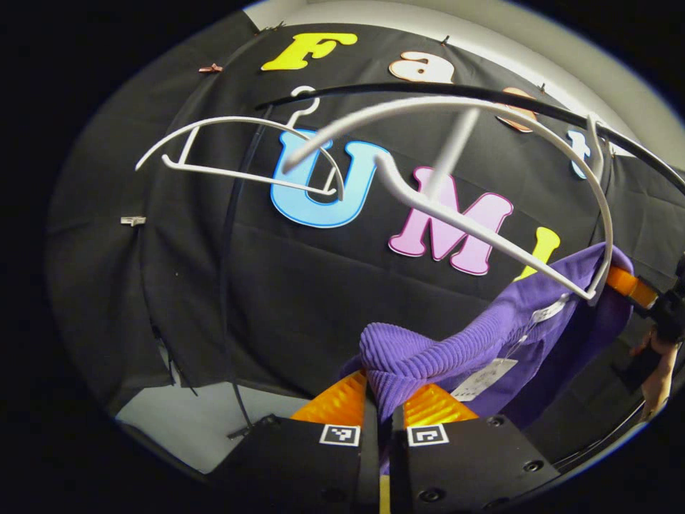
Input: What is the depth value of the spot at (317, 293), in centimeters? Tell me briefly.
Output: The spot at (317, 293) appears at a camera distance of 69.5cm.
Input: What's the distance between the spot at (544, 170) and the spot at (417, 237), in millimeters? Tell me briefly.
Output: Measured in 3D, the distance from the spot at (544, 170) to the spot at (417, 237) is 576mm.
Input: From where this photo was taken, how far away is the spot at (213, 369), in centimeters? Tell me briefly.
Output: The z-distance from the camera to the spot at (213, 369) is 86.8cm.
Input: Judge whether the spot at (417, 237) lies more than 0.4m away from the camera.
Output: Yes.
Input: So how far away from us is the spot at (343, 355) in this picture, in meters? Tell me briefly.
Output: In this image, the depth of the spot at (343, 355) is roughly 0.732m.
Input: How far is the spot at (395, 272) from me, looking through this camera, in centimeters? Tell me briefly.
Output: The spot at (395, 272) sits 64.8cm from the camera.
